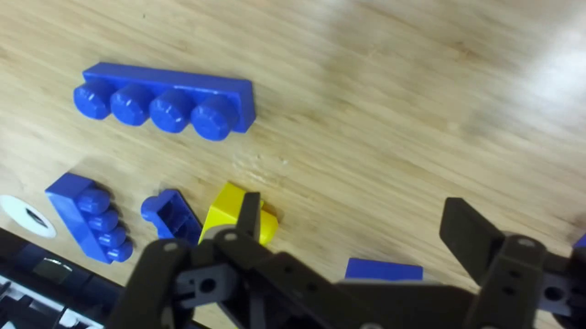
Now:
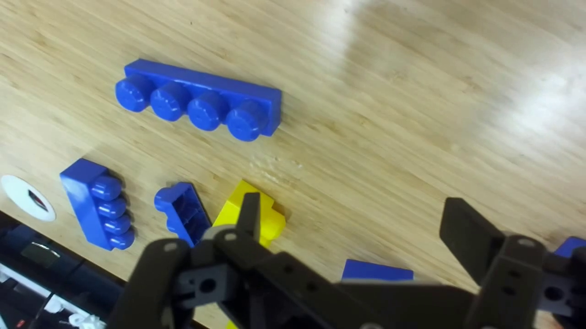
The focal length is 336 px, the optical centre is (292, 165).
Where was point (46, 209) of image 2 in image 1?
[46, 226]
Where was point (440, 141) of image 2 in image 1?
[435, 121]
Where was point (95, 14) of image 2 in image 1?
[47, 18]
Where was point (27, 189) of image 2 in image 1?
[24, 207]
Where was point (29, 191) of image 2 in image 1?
[27, 209]
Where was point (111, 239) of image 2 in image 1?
[109, 253]
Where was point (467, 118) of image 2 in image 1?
[463, 91]
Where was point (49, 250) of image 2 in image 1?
[61, 265]
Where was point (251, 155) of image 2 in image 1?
[232, 155]
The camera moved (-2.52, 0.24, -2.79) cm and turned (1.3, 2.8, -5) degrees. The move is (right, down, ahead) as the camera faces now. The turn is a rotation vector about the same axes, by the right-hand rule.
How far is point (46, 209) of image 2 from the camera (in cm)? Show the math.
Match in image 1: (46, 226)
Lens distortion: small
Corrected for the turn = (46, 226) rotated by (-1.3, -2.8, 5) degrees = (14, 213)
Disparity in x = 14 - 46 = -32 px
Pixels from centre = 14 - 292 = -278 px
Depth = (focal length * move right - pixels from centre * move ahead) / disparity = (336 * (-2.52) - (-278) * (-2.79)) / (-32) = (-846.72 - 775.62) / (-32) = -1622.34 / (-32) = 50.7 cm
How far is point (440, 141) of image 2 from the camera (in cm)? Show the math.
Match in image 1: (435, 121)
Lens distortion: small
Corrected for the turn = (435, 121) rotated by (-1.3, -2.8, 5) degrees = (419, 141)
Disparity in x = 419 - 440 = -21 px
Pixels from centre = 419 - 292 = 127 px
Depth = (focal length * move right - pixels from centre * move ahead) / disparity = (336 * (-2.52) - 127 * (-2.79)) / (-21) = (-846.72 - (-354.33)) / (-21) = -492.39 / (-21) = 23.4 cm
